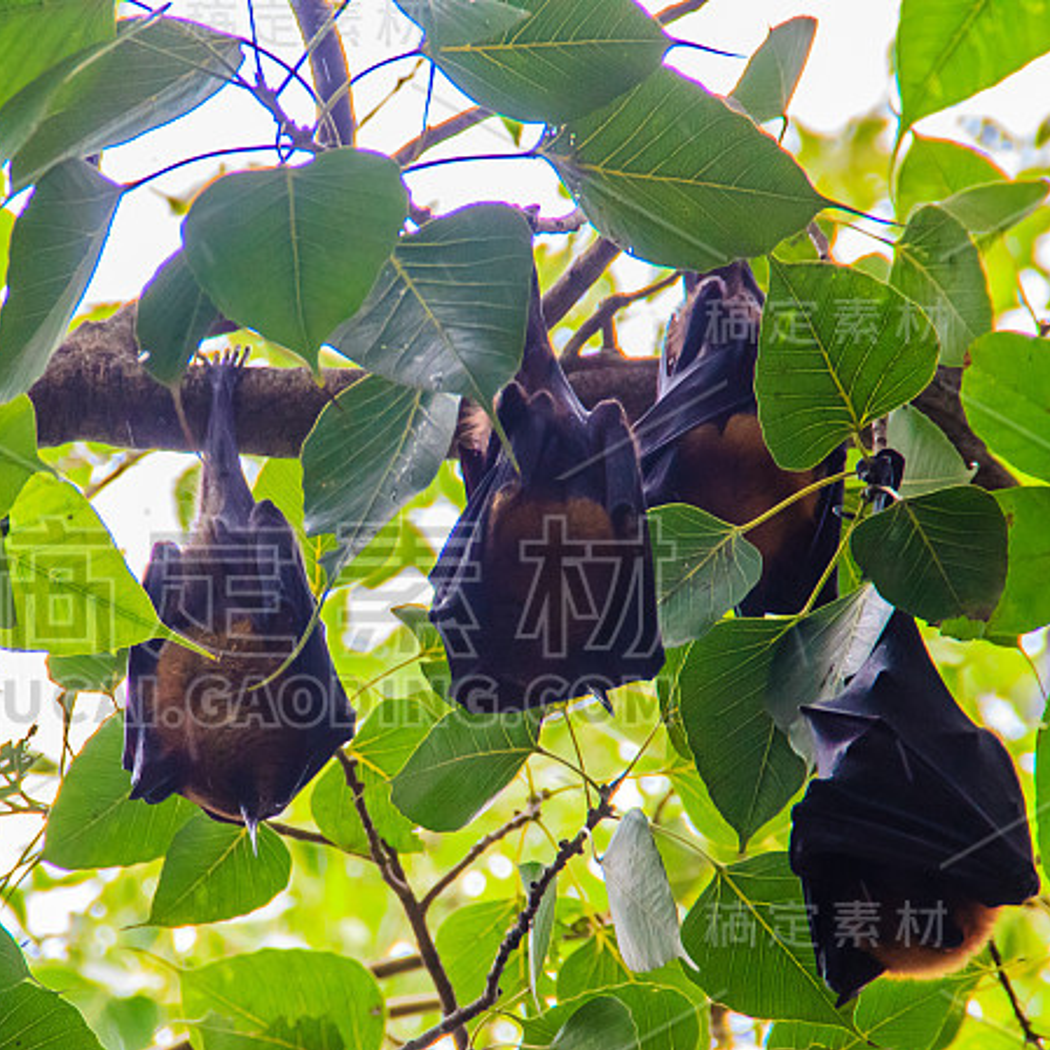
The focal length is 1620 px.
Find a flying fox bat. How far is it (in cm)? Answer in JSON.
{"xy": [251, 646], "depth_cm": 96.4}
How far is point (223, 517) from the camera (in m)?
0.998
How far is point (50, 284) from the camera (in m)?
0.681
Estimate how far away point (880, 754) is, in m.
0.804
